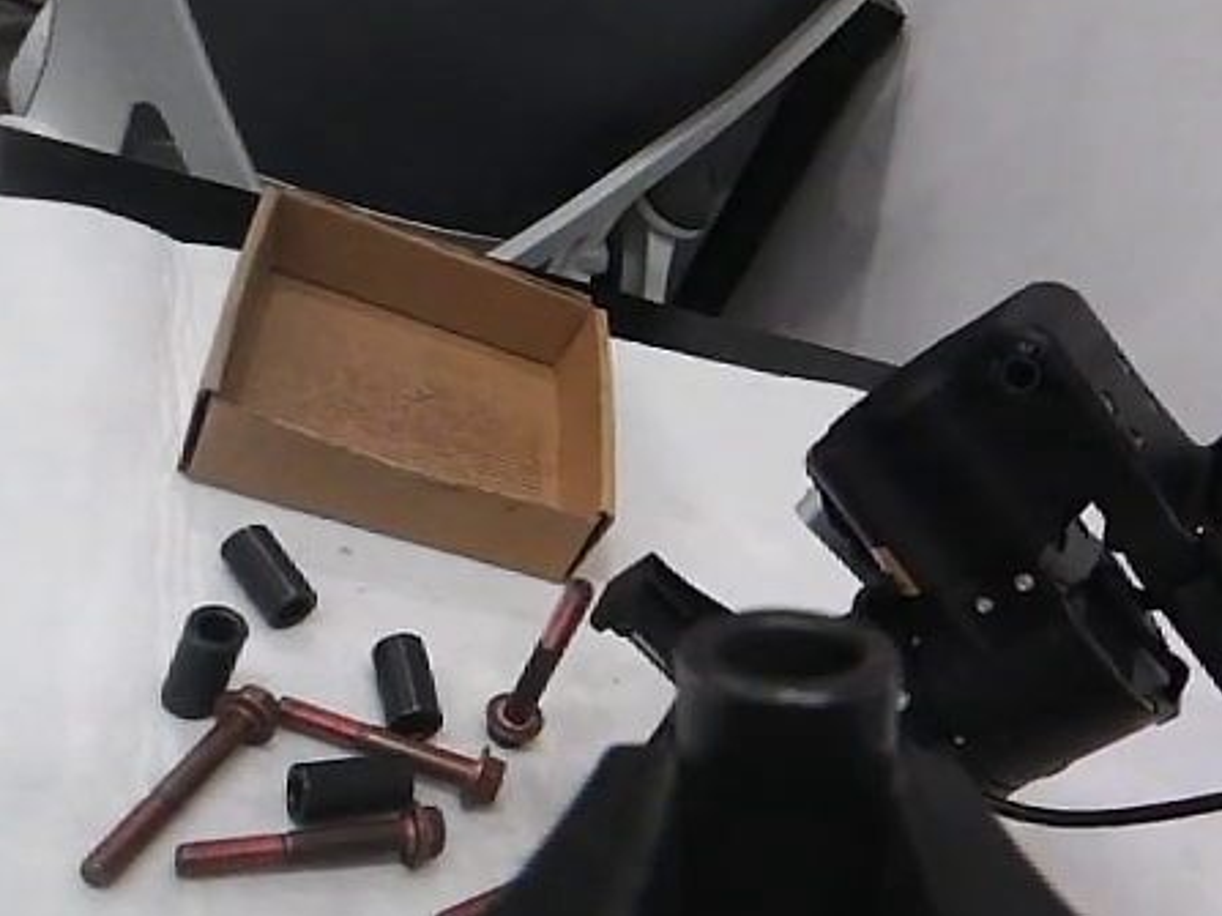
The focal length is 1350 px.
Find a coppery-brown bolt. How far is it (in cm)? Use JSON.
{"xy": [414, 838], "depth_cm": 40.3}
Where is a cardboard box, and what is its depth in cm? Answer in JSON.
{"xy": [400, 386], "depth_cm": 57.7}
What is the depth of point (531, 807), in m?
0.446
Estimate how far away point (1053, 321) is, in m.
0.327
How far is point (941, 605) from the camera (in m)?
0.340
